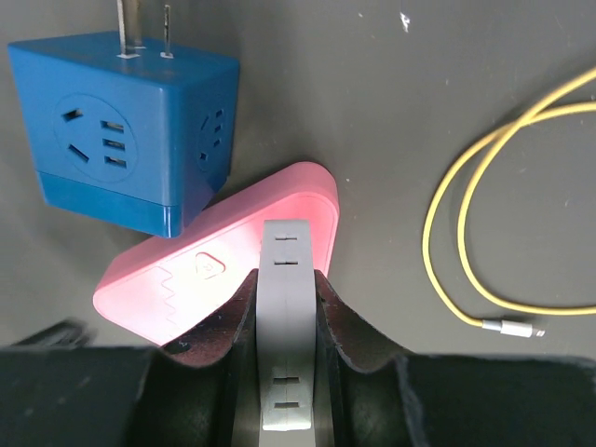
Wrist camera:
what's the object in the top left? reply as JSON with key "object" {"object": "blue plug adapter"}
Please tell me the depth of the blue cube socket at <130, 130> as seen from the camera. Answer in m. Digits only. 0.119
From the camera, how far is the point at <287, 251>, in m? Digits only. 0.117
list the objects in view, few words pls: Blue plug adapter, pink case, grey bar, yellow cable, black gripper
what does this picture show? A black gripper holds a slim grey bar above a dark surface with a blue plug adapter, a pink case and a yellow cable on it.
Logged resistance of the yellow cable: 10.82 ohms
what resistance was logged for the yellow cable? The yellow cable's logged resistance is 10.82 ohms.
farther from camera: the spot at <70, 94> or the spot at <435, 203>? spot at <435, 203>
